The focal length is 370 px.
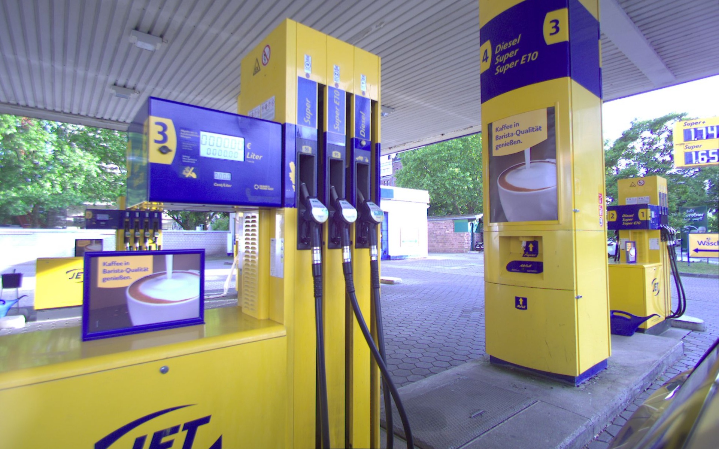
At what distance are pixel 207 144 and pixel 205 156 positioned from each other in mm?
294

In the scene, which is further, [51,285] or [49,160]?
[49,160]

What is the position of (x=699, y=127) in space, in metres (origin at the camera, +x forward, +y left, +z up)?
(16.34, -15.14, 3.93)

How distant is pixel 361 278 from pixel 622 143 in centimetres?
2107

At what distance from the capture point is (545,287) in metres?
11.1

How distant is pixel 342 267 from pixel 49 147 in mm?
30069

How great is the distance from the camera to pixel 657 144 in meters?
23.6

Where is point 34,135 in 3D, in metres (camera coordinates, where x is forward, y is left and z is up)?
(28.20, 24.27, 6.20)

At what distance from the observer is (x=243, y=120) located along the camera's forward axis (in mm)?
1330

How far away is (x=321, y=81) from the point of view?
1460 millimetres

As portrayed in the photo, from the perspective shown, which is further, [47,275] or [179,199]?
[47,275]

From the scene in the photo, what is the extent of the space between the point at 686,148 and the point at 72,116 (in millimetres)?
23503

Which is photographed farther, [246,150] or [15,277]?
[15,277]

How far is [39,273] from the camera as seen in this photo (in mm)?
6317

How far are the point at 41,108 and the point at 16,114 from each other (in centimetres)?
57

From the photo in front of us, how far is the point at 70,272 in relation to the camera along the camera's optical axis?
21.6 feet

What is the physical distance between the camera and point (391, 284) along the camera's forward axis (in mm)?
10875

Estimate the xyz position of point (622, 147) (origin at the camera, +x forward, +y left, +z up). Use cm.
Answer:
(2294, -1656, 433)

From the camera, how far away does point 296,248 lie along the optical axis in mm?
20703

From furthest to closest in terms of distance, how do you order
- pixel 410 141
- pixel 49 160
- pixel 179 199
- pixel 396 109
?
pixel 49 160 > pixel 410 141 > pixel 396 109 > pixel 179 199

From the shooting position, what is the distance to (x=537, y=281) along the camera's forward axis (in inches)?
489

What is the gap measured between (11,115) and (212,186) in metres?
12.2

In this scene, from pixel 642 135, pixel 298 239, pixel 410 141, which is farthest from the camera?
pixel 642 135
